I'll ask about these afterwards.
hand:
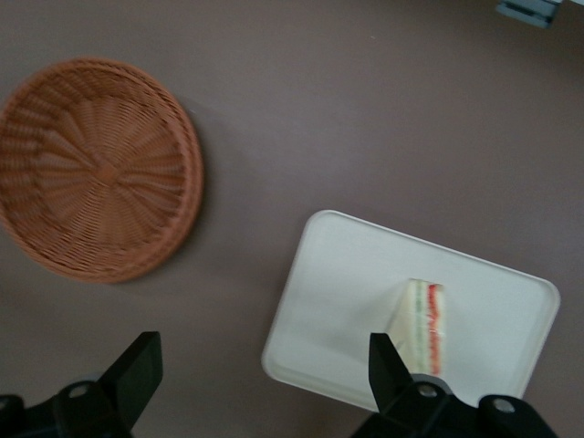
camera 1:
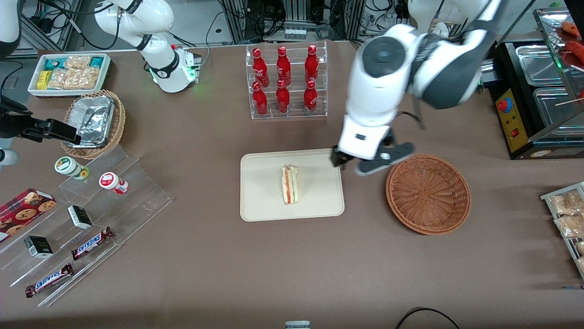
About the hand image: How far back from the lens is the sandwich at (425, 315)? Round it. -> About 51 cm
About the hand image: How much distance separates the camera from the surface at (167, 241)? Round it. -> About 47 cm
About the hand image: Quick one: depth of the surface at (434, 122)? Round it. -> About 50 cm
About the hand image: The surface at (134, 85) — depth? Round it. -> About 46 cm
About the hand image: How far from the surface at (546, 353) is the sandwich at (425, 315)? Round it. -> About 19 cm
